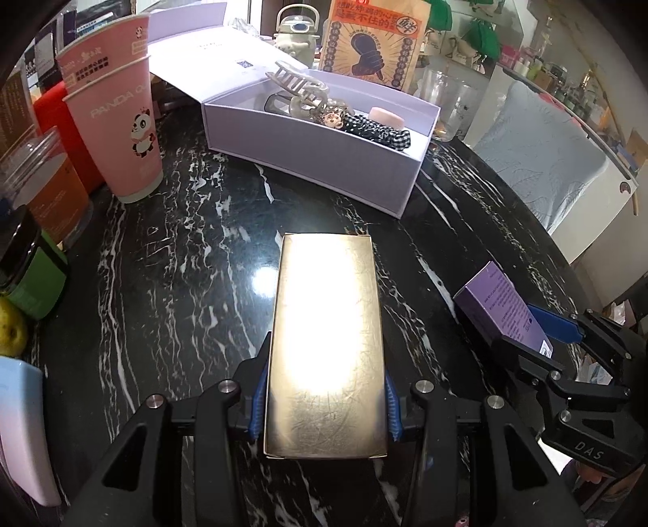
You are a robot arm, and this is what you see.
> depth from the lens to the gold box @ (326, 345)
The depth of the gold box @ (326, 345) is 9.2 centimeters.
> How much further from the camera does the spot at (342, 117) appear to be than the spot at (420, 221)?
The spot at (342, 117) sits deeper in the scene than the spot at (420, 221), by 4.2 centimeters.
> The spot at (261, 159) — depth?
The depth of the spot at (261, 159) is 22.2 centimeters.
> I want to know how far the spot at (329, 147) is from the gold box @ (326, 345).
The Euclidean distance from the spot at (329, 147) to the gold box @ (326, 345) measures 15.7 centimeters.
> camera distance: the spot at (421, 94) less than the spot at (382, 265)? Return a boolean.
False
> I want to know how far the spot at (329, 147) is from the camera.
The distance from the camera to the spot at (329, 147) is 18.2 centimeters.
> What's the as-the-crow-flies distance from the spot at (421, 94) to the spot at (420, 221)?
The vector from the spot at (421, 94) to the spot at (420, 221) has a length of 24.7 centimeters.
